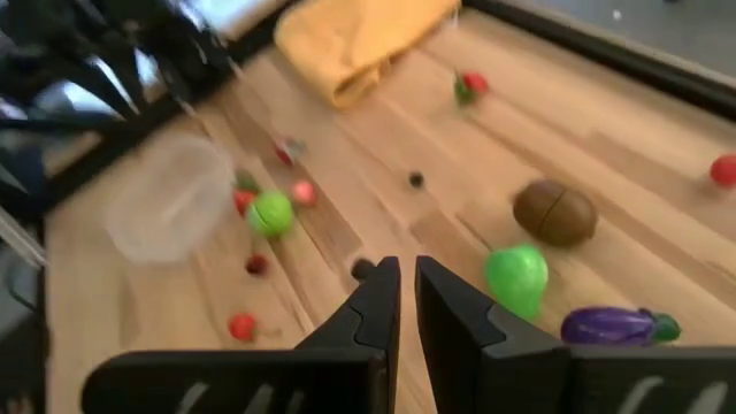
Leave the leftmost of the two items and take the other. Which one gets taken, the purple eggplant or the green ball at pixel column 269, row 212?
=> the purple eggplant
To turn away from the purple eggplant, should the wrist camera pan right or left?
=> left
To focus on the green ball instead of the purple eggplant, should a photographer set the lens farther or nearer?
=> farther
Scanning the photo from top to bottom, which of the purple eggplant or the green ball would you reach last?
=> the purple eggplant
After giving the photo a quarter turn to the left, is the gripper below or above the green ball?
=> above
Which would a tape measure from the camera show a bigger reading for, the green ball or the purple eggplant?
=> the green ball
